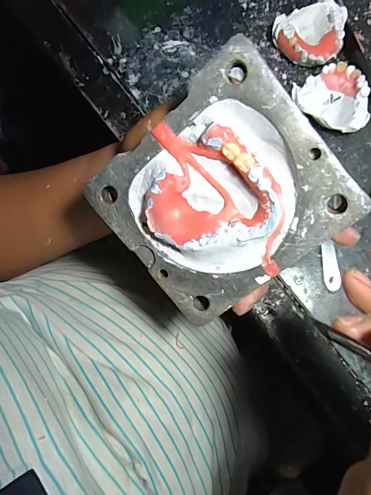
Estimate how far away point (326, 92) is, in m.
0.286
